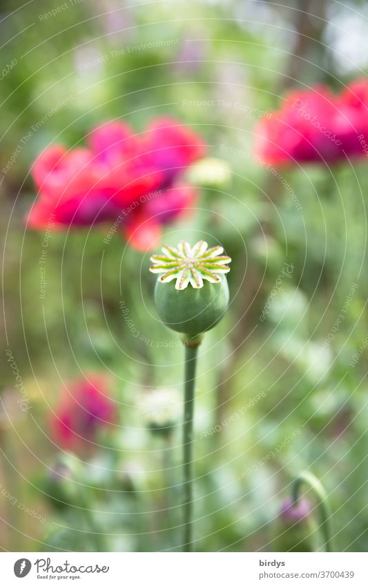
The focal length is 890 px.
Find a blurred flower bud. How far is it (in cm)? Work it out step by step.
Position in the image: (295, 527)
Edges: (293, 551), (300, 499)
Size in pixels = sqrt((300 - 293)^2 + (551 - 499)^2) = 52 px
Actual size ≈ 2.5 cm
Distance = focal length * actual size / size in pixels = 890 * 2.5 / 52 = 42.8 cm
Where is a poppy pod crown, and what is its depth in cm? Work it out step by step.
Position in the image: (191, 286)
Edges: (189, 244), (191, 337)
Size in pixels = sqrt((191 - 189)^2 + (337 - 244)^2) = 93 px
Actual size ≈ 3.5 cm
Distance = focal length * actual size / size in pixels = 890 * 3.5 / 93 = 33.5 cm
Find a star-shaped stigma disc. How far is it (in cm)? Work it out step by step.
Position in the image: (190, 264)
Edges: (150, 266), (230, 260)
Size in pixels = sqrt((230 - 150)^2 + (266 - 260)^2) = 80 px
Actual size ≈ 3.1 cm
Distance = focal length * actual size / size in pixels = 890 * 3.1 / 80 = 34.5 cm
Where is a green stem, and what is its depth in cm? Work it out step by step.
Position in the image: (189, 437)
Edges: (187, 549), (191, 338)
Size in pixels = sqrt((191 - 187)^2 + (549 - 338)^2) = 211 px
Actual size ≈ 8.8 cm
Distance = focal length * actual size / size in pixels = 890 * 8.8 / 211 = 37.1 cm
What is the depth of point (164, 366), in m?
0.533
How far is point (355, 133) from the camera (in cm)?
49.8
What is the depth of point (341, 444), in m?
0.523
